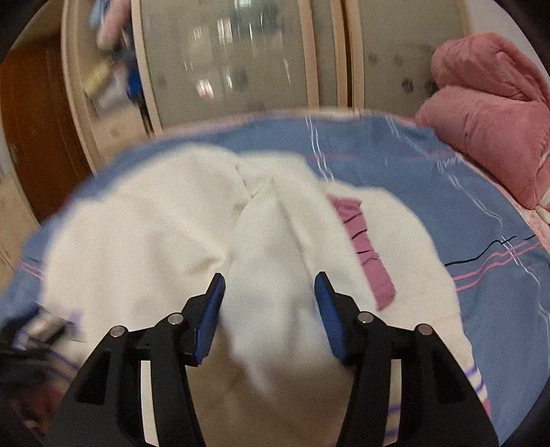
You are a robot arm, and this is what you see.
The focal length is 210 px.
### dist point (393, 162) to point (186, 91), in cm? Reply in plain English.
I get 94.3 cm.

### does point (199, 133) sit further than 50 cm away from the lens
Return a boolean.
True

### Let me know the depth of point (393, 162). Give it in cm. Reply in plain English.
Roughly 42.9 cm.

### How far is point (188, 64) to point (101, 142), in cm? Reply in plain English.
My estimate is 77.5 cm.

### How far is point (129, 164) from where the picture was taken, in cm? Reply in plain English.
Approximately 60.7 cm.

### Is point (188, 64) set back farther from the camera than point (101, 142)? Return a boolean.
False

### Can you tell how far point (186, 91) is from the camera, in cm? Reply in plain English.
The depth is 81.5 cm.

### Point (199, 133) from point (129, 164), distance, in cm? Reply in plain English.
Roughly 31.0 cm.

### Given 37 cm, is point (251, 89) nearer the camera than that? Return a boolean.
False

